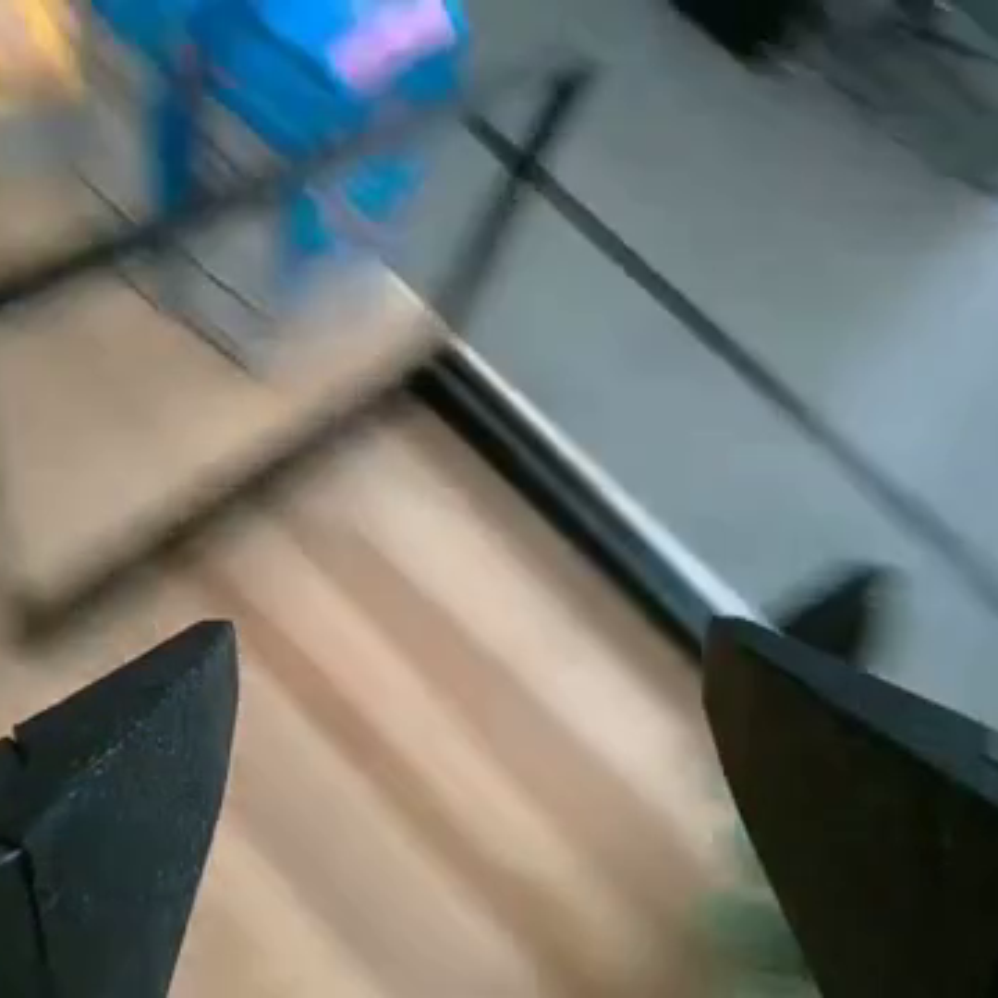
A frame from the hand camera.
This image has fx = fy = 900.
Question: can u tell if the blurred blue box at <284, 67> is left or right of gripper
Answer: Left, that's it.

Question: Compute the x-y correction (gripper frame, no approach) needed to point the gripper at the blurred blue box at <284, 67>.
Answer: It's 42 mm left and 78 mm up in the gripper's frame.

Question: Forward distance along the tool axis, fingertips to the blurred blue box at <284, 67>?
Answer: Estimated 164 mm.

